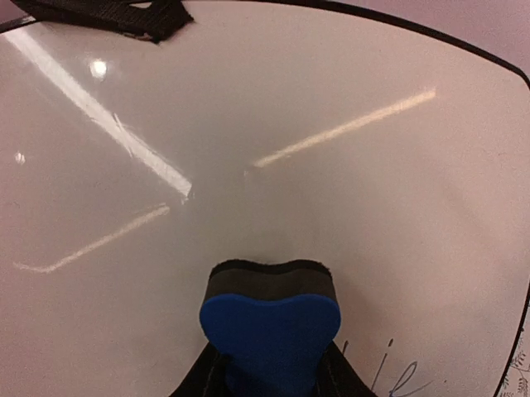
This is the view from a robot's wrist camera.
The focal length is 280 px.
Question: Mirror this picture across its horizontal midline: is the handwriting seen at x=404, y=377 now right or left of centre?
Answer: right

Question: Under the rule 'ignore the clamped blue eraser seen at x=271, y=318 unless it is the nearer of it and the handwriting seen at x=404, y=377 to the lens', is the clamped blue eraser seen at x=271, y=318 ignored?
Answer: no

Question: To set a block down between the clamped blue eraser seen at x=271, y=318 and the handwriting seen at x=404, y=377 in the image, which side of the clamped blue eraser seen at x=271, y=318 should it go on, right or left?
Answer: right

